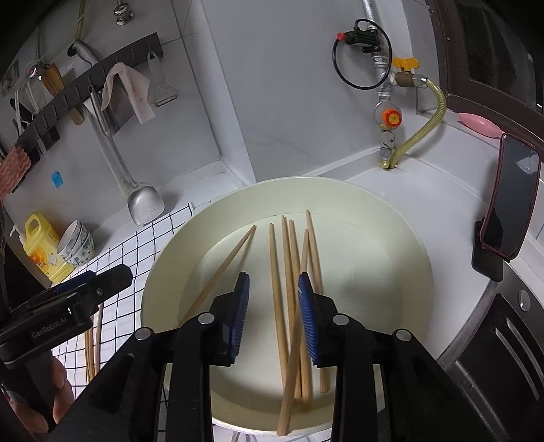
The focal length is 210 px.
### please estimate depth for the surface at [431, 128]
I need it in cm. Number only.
24.0

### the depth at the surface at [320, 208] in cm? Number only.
29.2

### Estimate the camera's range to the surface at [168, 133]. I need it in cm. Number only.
43.5

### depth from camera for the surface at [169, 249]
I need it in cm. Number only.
24.0

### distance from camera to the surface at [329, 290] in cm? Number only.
21.5

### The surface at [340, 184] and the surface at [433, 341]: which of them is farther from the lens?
surface at [340, 184]

